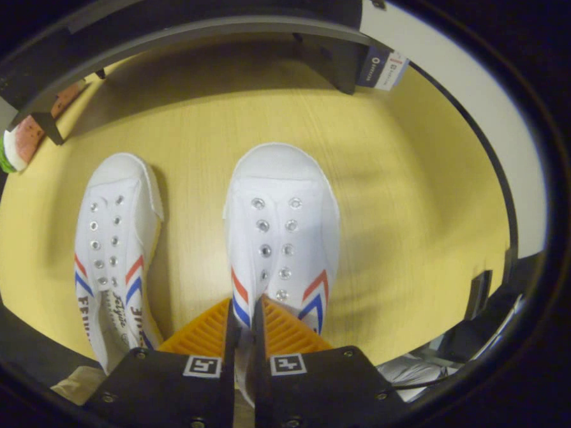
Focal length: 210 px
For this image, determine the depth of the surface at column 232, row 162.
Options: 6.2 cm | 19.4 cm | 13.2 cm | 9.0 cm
19.4 cm
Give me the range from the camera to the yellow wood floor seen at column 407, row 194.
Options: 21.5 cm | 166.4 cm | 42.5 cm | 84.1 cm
21.5 cm
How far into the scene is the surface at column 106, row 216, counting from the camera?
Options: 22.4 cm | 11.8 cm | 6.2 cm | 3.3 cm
11.8 cm
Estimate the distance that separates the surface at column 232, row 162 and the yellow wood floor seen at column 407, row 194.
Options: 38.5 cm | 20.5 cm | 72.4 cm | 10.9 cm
20.5 cm
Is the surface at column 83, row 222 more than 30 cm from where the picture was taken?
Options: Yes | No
No
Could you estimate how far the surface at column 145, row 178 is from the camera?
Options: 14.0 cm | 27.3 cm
14.0 cm
